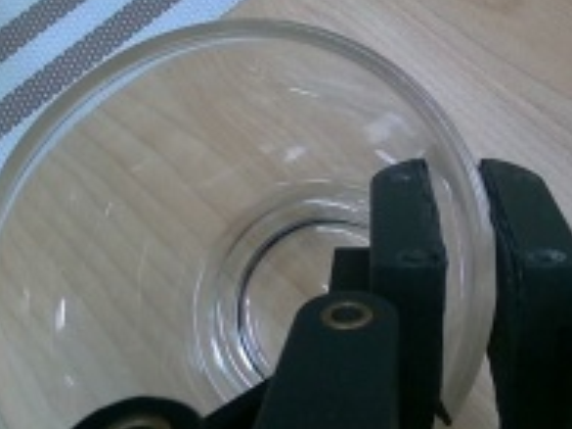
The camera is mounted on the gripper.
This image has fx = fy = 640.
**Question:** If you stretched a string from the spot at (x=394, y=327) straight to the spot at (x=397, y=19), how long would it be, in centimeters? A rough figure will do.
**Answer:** My estimate is 14cm.

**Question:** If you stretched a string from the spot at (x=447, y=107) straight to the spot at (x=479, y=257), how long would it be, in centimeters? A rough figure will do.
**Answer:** My estimate is 10cm.

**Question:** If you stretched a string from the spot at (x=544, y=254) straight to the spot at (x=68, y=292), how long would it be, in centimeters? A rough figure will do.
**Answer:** My estimate is 13cm.

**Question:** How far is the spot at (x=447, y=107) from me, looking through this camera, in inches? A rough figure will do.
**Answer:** Looks like 7in.

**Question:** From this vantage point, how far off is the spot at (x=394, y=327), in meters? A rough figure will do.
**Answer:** 0.07m, roughly.

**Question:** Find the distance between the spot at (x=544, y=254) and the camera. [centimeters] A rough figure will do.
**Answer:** Looks like 8cm.

